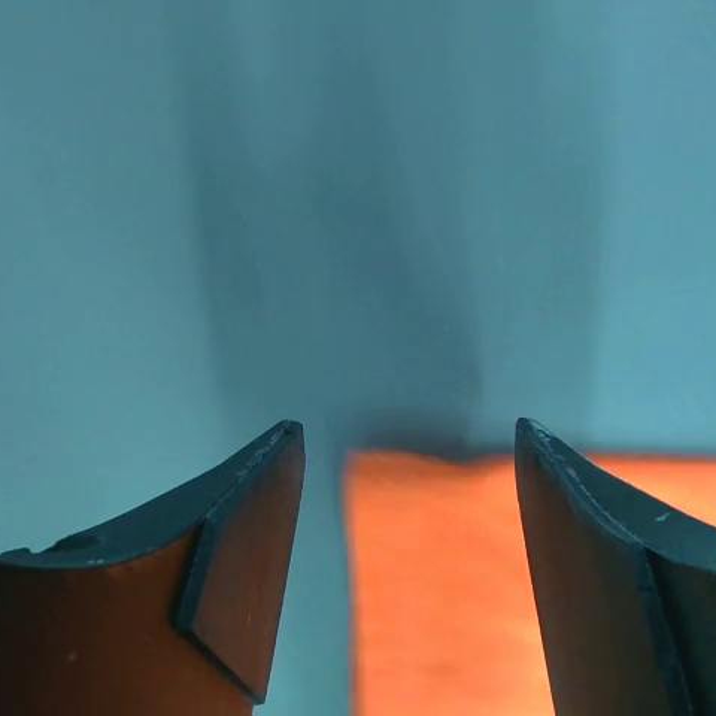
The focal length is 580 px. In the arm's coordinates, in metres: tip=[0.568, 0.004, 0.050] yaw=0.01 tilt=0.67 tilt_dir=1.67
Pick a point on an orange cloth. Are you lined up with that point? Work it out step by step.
Orange cloth: at (446, 645)
Going straight down, the gripper lands at: (412, 408)
Gap right in the picture: about 0.010 m
Gap up in the picture: about -0.083 m
Picture right, in the arm's axes = (cos(yaw), sin(yaw)) = (cos(0.01), sin(0.01)) = (1.000, 0.010)
Picture up, in the arm's axes = (-sin(yaw), cos(yaw)) = (-0.010, 1.000)
Move = gap right * picture right + gap up * picture up = 0.010 * (1.000, 0.010) + (-0.083) * (-0.010, 1.000) = (0.011, -0.083) m
Target = tip + move = (0.568, 0.004) + (0.011, -0.083) = (0.579, -0.079) m
Distance to move = sqrt(0.011^2 + (-0.083)^2) = 0.084 m
Lined up (within 0.02 m)? 0.084 >= 0.02, so no
